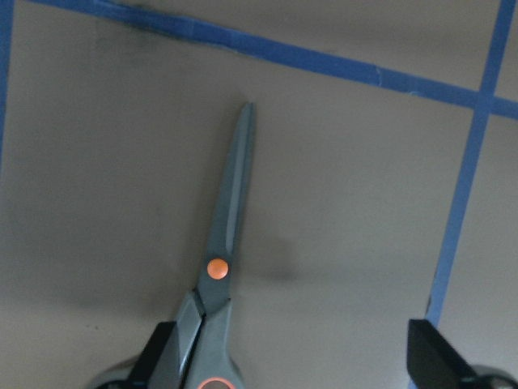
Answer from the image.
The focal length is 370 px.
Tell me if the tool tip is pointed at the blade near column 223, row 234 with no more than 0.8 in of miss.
no

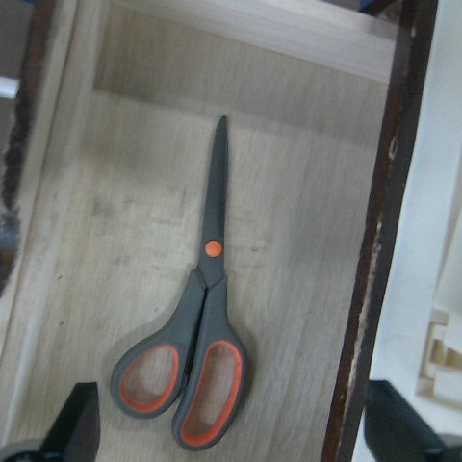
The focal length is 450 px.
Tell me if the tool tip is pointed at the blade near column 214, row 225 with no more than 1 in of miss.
no

